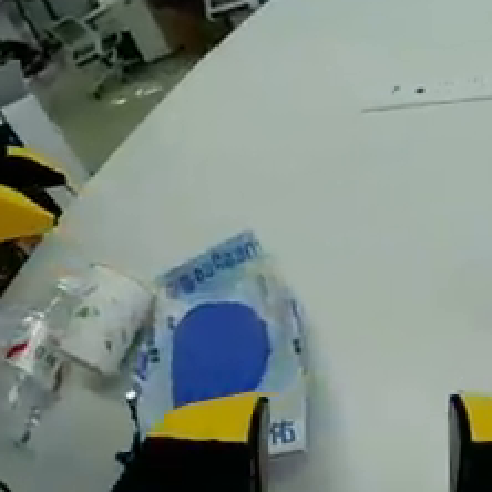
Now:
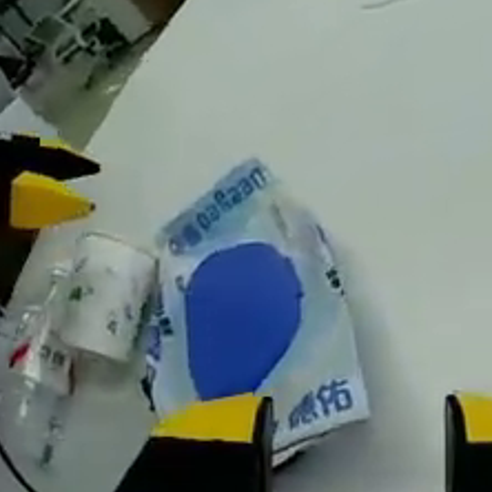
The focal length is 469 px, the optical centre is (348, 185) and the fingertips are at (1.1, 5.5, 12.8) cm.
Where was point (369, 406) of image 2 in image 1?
[307, 445]
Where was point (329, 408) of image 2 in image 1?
[279, 441]
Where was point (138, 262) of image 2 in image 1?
[138, 296]
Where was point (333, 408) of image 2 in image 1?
[280, 440]
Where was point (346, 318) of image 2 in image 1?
[302, 378]
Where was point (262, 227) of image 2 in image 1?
[247, 291]
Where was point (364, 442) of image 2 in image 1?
[301, 476]
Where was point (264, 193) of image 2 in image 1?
[254, 264]
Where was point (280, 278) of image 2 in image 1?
[254, 335]
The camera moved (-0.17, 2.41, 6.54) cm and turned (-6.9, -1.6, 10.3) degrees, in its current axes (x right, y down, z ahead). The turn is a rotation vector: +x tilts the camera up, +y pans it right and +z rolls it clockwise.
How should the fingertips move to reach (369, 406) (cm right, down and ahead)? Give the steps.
Same point in image 1: (307, 445)
Lens distortion: too large to triangulate
Estimated depth ≈ 19.6 cm
Right of the camera ≈ 1.0 cm
Down from the camera ≈ 10.1 cm
Offset = (right, down, depth) - fingertips = (1.0, 10.1, 19.6) - (1.1, 5.5, 12.8) = (-0.1, 4.6, 6.8) cm
Between the fingers? no
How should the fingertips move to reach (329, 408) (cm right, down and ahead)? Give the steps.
Same point in image 1: (279, 441)
Lens distortion: too large to triangulate
Estimated depth ≈ 16.1 cm
Right of the camera ≈ -0.7 cm
Down from the camera ≈ 8.4 cm
Offset = (right, down, depth) - fingertips = (-0.7, 8.4, 16.1) - (1.1, 5.5, 12.8) = (-1.8, 2.9, 3.3) cm
Between the fingers? no
